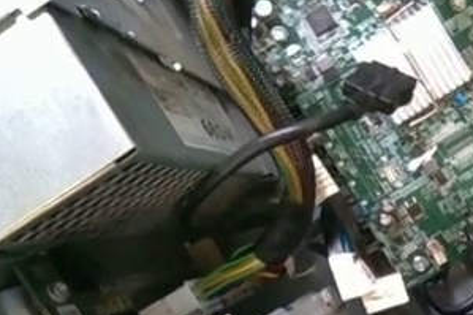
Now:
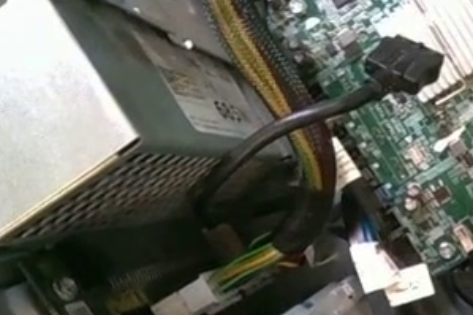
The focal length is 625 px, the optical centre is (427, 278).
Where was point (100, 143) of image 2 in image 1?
[98, 152]
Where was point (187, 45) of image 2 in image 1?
[176, 67]
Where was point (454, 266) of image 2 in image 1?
[428, 279]
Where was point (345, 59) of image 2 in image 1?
[324, 83]
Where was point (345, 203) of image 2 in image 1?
[324, 218]
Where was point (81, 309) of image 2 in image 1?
[72, 312]
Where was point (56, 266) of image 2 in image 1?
[49, 271]
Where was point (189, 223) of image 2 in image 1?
[173, 237]
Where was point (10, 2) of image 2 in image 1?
[18, 23]
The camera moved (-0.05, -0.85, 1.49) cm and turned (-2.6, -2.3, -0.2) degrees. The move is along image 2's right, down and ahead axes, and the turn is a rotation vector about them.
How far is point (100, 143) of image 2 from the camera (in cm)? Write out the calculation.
Same point in image 1: (98, 152)
Lens distortion: small
With the camera's turn undone = (98, 152) rotated by (2.6, 2.3, 0.2) degrees = (127, 124)
Disparity in x = 127 - 100 = 27 px
Pixels from centre = 127 - 427 = -300 px
Depth = (focal length * move right - pixels from centre * move ahead) / disparity = (625 * (-0.05) - (-300) * 1.49) / 27 = (-31.25 - (-447)) / 27 = 415.75 / 27 = 15.4 cm
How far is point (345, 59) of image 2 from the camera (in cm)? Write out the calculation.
Same point in image 1: (324, 83)
Lens distortion: small
With the camera's turn undone = (324, 83) rotated by (2.6, 2.3, 0.2) degrees = (349, 52)
Disparity in y = 52 - 59 = -7 px, too small to triangulate
Estimated depth ~ 29.2 cm
